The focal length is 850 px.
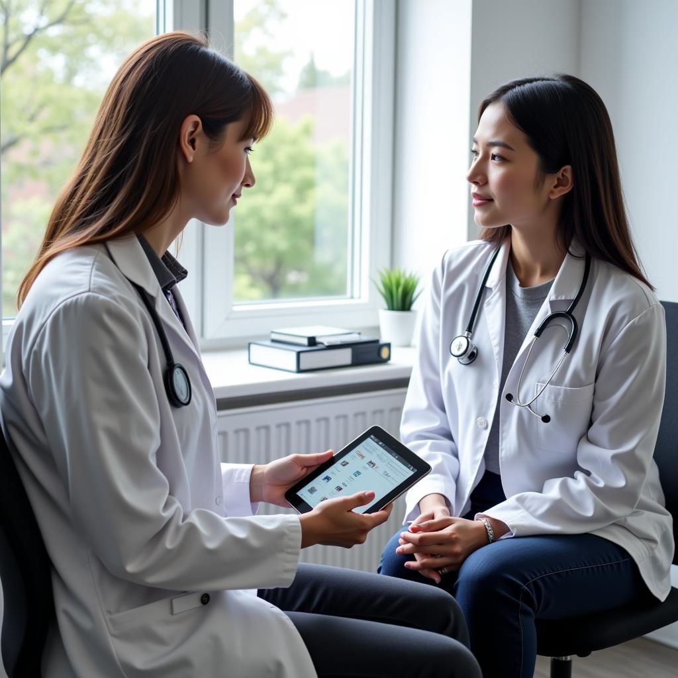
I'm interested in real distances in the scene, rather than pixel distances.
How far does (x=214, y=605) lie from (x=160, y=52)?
74 cm

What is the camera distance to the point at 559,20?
253 centimetres

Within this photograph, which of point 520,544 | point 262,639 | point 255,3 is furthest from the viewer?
point 255,3

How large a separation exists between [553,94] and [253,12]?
1044 mm

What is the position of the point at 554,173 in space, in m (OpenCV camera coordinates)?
(0.42, -0.33, 1.67)

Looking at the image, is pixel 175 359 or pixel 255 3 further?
pixel 255 3

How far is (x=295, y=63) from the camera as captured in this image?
97.7 inches

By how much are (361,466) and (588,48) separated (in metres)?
1.72

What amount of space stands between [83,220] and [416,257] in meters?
1.59

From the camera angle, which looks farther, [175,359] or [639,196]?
[639,196]

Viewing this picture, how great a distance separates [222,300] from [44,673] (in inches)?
54.6

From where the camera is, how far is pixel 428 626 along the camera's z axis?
1309 millimetres

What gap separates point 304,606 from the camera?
1.35m

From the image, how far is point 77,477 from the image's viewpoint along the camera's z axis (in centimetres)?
100

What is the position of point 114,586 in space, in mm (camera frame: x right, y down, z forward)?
(-275, 304, 1046)

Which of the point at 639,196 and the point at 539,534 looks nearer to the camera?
the point at 539,534

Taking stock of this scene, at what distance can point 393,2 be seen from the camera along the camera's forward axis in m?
2.59

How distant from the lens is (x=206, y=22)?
2199 mm

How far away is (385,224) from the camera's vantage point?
2.70 m

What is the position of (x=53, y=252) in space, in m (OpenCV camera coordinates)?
(-0.38, -0.11, 1.13)

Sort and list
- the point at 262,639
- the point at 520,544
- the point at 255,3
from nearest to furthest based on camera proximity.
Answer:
the point at 262,639
the point at 520,544
the point at 255,3

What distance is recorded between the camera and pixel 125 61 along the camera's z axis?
3.96ft

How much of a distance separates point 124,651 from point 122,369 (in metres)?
0.34
